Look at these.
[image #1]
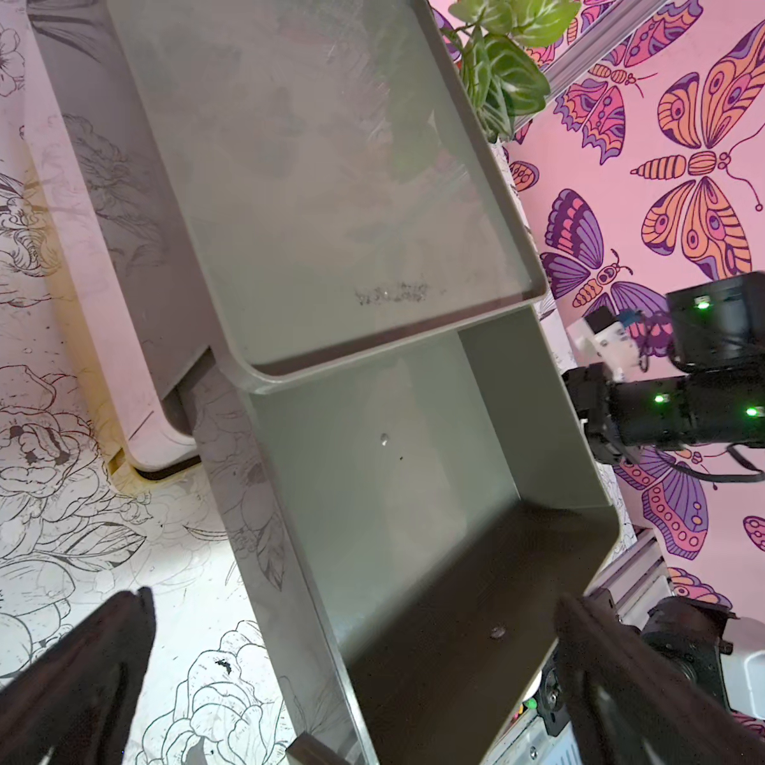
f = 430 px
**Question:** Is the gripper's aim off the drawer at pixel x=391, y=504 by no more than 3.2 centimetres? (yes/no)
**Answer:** No.

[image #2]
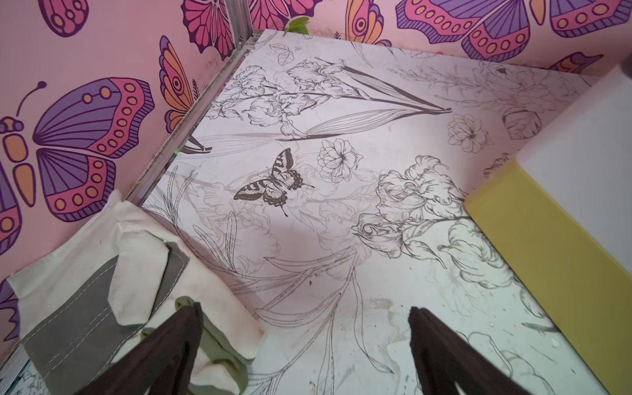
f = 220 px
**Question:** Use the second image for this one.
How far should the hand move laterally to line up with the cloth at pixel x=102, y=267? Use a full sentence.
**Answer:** Seen from the wrist camera, the cloth at pixel x=102, y=267 is offset from the fingertips by 19.8 centimetres to the left.

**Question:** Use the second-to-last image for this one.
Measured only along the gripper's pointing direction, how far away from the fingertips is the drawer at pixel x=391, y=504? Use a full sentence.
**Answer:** Looking down the gripper's axis, the fingertips are behind the drawer at pixel x=391, y=504 by 10.3 centimetres.

